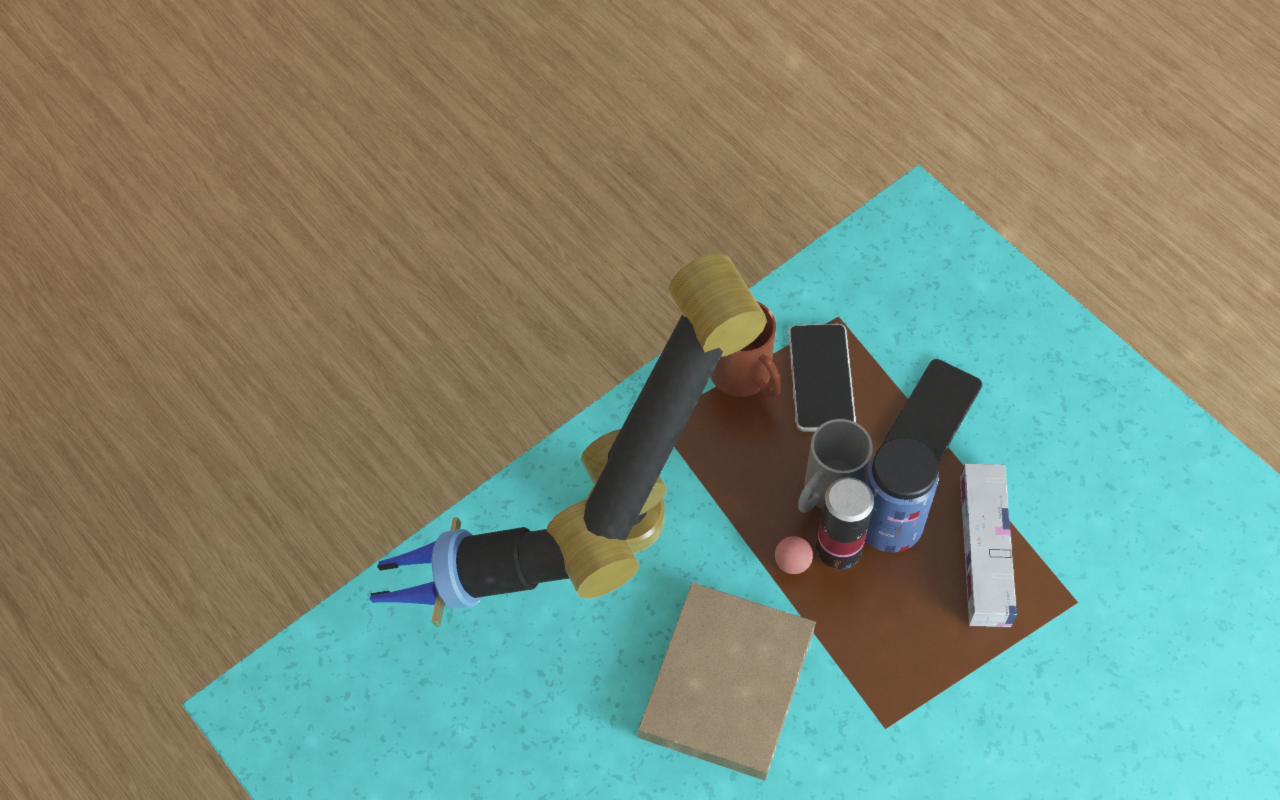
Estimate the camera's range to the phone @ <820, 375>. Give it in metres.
Close to 2.07 metres.
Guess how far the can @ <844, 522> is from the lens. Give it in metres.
About 1.84 metres from the camera.
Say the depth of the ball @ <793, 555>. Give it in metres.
Its depth is about 1.92 metres.
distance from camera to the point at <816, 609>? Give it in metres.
Around 1.93 metres.
